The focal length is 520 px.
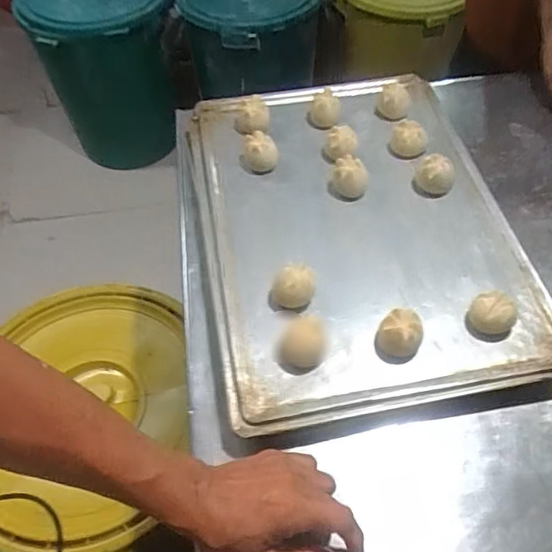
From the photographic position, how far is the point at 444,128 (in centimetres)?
70.9

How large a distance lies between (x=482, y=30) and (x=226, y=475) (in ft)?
3.143

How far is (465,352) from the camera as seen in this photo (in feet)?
1.649

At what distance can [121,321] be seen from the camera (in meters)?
0.910

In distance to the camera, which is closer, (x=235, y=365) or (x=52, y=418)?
(x=52, y=418)

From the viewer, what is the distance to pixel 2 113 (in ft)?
6.809

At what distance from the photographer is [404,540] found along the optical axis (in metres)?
0.437

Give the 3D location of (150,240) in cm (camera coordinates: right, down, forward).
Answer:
(-44.3, -12.7, 182.2)

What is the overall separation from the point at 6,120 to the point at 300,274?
200.9cm

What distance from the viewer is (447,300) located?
0.541 m

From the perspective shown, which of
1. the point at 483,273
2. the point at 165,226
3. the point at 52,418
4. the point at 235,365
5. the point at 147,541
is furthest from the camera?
the point at 165,226

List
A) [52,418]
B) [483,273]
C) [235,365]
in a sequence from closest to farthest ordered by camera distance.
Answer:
1. [52,418]
2. [235,365]
3. [483,273]

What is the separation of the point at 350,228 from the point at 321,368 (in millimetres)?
184

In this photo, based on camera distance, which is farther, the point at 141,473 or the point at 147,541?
the point at 147,541

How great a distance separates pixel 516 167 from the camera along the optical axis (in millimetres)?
688

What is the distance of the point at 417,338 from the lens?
0.484m

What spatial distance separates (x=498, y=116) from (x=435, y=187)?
23.0cm

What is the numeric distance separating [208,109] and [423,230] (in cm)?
34.6

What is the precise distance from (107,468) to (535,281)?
443 millimetres

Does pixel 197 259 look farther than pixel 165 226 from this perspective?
No

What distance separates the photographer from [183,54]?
1641mm

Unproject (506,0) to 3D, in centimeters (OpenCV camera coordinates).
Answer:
(40.7, -48.8, 91.1)

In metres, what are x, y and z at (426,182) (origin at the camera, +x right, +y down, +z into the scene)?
(0.177, -0.110, 0.604)
